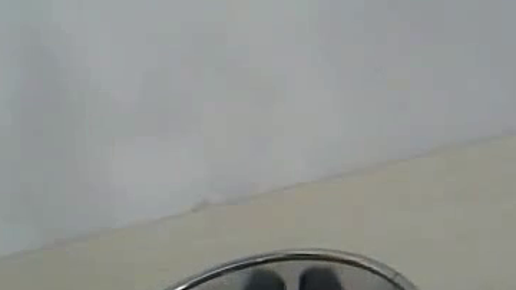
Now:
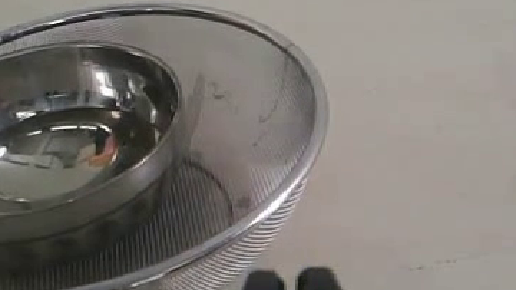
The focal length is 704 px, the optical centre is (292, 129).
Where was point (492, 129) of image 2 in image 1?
out of view
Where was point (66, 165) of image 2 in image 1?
out of view
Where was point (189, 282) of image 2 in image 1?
out of view
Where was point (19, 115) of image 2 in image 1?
out of view
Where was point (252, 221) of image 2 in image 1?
out of view
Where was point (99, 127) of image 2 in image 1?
out of view
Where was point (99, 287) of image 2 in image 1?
out of view
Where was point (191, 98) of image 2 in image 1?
out of view
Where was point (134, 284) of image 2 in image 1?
out of view
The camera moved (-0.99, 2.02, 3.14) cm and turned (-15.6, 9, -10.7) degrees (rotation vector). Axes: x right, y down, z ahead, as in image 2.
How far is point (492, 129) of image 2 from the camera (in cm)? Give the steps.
In image 1: out of view, so can't triangulate
Depth ≈ 42.6 cm
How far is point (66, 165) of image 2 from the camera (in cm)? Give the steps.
In image 1: out of view, so can't triangulate
Depth ≈ 36.0 cm
